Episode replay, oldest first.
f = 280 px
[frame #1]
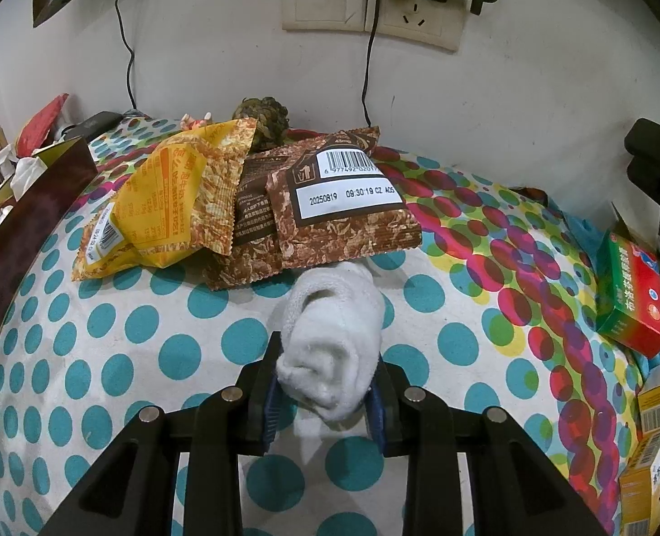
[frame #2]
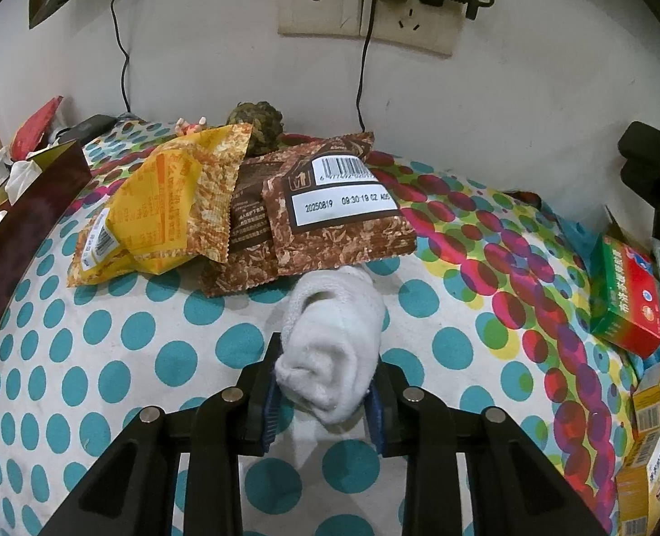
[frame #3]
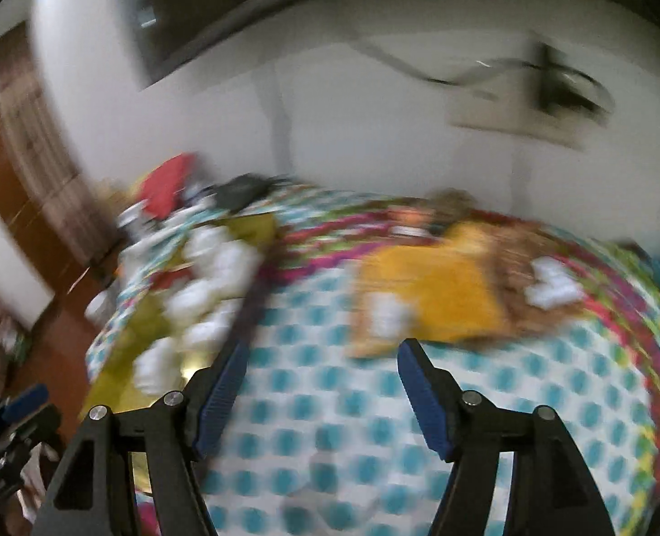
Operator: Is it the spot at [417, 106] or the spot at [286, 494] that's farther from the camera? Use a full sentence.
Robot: Comparing the spot at [286, 494] and the spot at [417, 106], the more distant object is the spot at [417, 106].
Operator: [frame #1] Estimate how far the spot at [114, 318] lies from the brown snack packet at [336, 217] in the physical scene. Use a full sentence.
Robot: Measured in 3D, the distance from the brown snack packet at [336, 217] to the spot at [114, 318] is 141 mm.
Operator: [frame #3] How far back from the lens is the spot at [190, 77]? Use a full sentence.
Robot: The depth of the spot at [190, 77] is 427 mm.
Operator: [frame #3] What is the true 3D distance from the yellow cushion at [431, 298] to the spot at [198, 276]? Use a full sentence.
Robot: The distance of the yellow cushion at [431, 298] from the spot at [198, 276] is about 292 mm.
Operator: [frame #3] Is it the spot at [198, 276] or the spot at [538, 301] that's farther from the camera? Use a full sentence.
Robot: Of the pair the spot at [198, 276] and the spot at [538, 301], the one farther out is the spot at [198, 276].
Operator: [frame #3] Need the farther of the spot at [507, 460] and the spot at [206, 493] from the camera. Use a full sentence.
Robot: For the spot at [507, 460] versus the spot at [206, 493], the deeper object is the spot at [206, 493].
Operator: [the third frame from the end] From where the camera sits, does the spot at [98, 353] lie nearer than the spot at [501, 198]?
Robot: Yes
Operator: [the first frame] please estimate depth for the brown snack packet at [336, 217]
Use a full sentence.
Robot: The picture puts the brown snack packet at [336, 217] at a depth of 127 mm.
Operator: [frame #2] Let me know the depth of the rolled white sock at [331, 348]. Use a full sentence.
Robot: Relative to the camera, the rolled white sock at [331, 348] sits at a depth of 83 mm.
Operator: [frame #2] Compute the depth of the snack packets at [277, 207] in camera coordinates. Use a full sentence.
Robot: The estimated depth of the snack packets at [277, 207] from the camera is 130 mm.
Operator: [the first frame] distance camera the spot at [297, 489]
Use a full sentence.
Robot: The distance between the camera and the spot at [297, 489] comes out to 85 mm.
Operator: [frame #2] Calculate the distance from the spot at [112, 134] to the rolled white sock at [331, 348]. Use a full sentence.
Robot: The distance from the spot at [112, 134] to the rolled white sock at [331, 348] is 477 mm.
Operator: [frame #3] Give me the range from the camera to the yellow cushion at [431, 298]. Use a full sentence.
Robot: The camera is separated from the yellow cushion at [431, 298] by 205 mm.
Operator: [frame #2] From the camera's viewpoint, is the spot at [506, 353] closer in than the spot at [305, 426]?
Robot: No
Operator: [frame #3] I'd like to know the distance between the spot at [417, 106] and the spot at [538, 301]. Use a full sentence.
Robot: The vector from the spot at [417, 106] to the spot at [538, 301] has a length of 263 mm.
